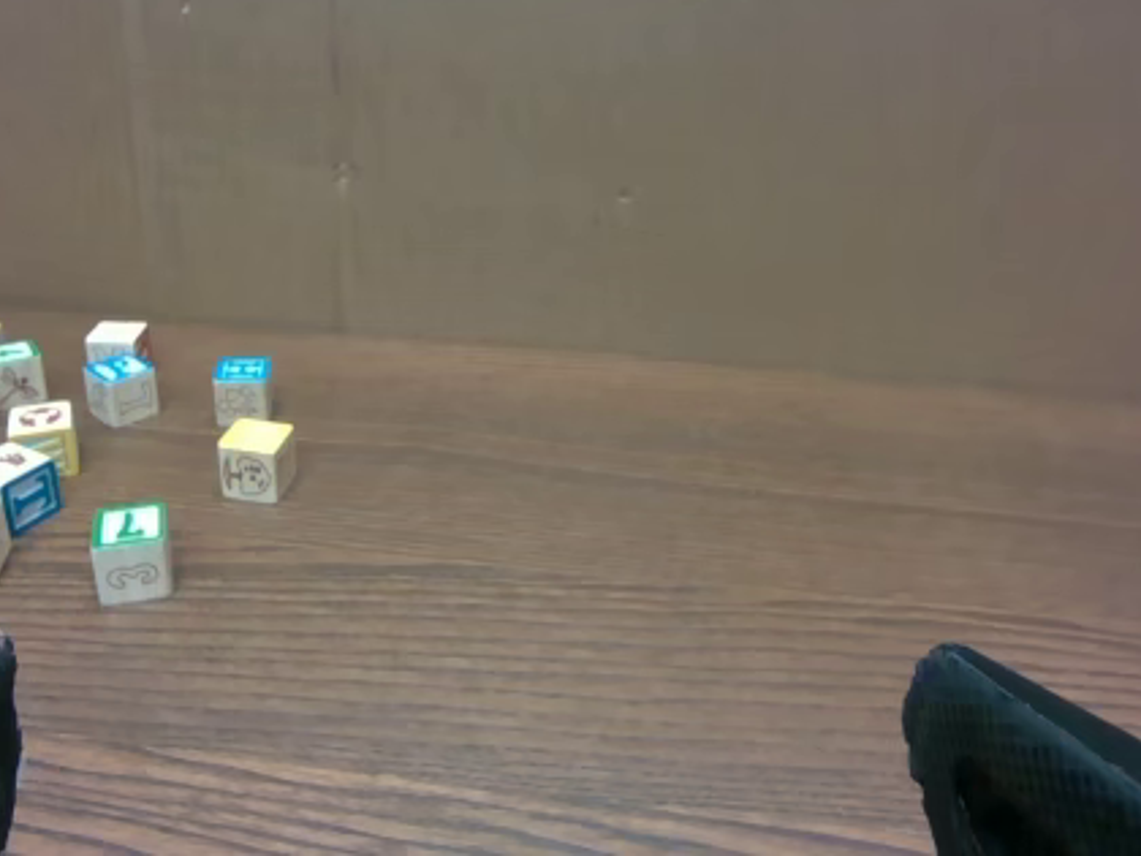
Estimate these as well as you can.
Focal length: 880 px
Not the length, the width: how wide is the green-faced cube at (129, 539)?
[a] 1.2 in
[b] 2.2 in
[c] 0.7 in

a

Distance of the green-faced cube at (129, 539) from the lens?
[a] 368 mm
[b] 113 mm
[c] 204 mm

a

